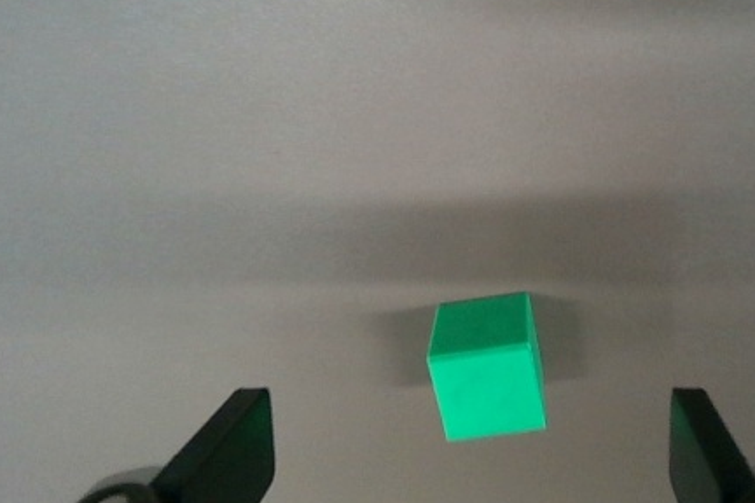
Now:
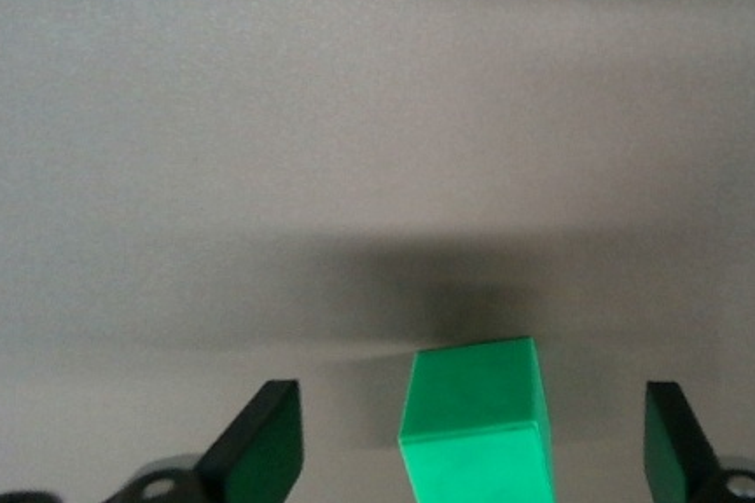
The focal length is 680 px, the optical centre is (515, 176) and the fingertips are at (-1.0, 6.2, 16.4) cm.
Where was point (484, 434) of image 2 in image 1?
[491, 353]
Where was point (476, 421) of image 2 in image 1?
[489, 343]
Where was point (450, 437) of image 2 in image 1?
[465, 356]
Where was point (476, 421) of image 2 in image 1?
[489, 343]
